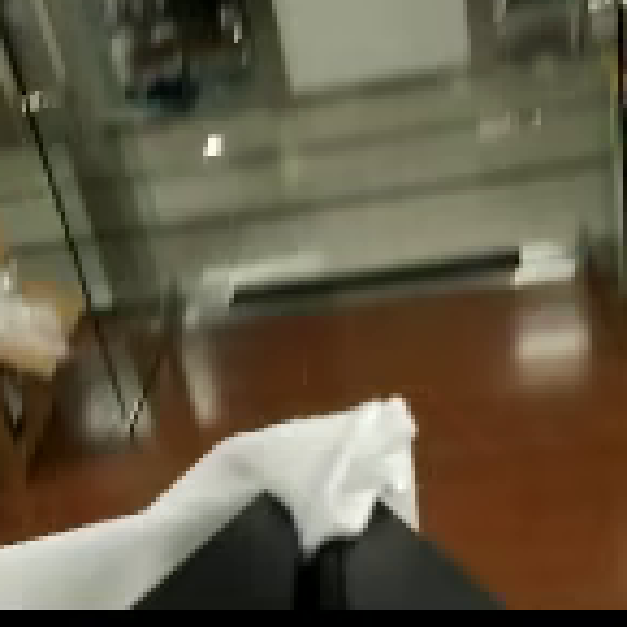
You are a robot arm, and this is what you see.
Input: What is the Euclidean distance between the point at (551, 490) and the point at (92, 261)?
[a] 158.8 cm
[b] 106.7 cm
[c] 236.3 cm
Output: [a] 158.8 cm
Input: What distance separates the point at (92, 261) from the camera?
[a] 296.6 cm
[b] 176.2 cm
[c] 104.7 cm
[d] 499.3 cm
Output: [a] 296.6 cm
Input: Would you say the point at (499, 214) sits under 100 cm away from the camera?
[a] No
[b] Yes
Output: [a] No
